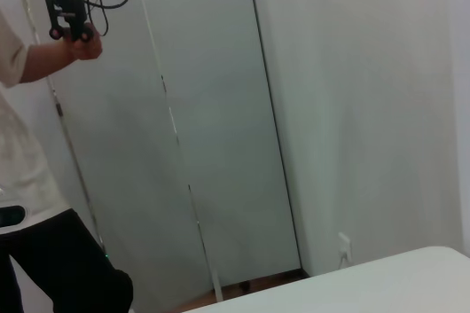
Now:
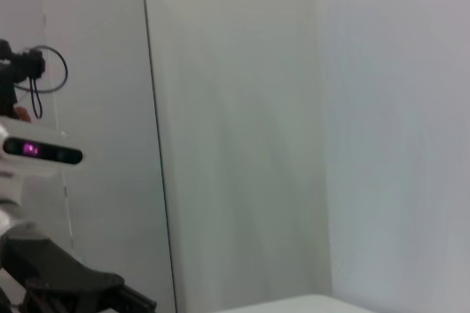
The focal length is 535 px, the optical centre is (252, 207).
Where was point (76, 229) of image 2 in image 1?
[180, 127]
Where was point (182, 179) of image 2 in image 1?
[284, 67]
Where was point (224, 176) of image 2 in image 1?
[330, 69]
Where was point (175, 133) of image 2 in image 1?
[273, 12]
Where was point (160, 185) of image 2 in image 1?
[262, 73]
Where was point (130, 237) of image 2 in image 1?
[235, 132]
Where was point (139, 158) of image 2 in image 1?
[237, 43]
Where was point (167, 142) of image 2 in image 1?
[265, 22]
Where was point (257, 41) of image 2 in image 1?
out of view
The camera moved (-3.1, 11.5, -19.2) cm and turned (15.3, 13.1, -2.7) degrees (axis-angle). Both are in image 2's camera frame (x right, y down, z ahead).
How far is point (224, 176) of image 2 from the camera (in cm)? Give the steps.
Same point in image 1: (330, 69)
Lens distortion: small
With the camera's turn undone = (330, 69) rotated by (-15.3, -13.1, 2.7) degrees = (209, 217)
Disparity in y = 217 - 176 = 41 px
Pixels from centre = 217 - 207 = 10 px
Depth = (focal length * move down - pixels from centre * move ahead) / disparity = (535 * 11.5 - 10 * (-19.2)) / 41 = (6152.5 - (-192)) / 41 = 6344.5 / 41 = 154.7 cm
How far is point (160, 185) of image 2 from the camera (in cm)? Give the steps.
Same point in image 1: (262, 73)
Lens distortion: small
With the camera's turn undone = (262, 73) rotated by (-15.3, -13.1, 2.7) degrees = (142, 216)
Disparity in y = 216 - 185 = 31 px
Pixels from centre = 216 - 207 = 9 px
Depth = (focal length * move down - pixels from centre * move ahead) / disparity = (535 * 11.5 - 9 * (-19.2)) / 31 = (6152.5 - (-172.8)) / 31 = 6325.3 / 31 = 204.0 cm
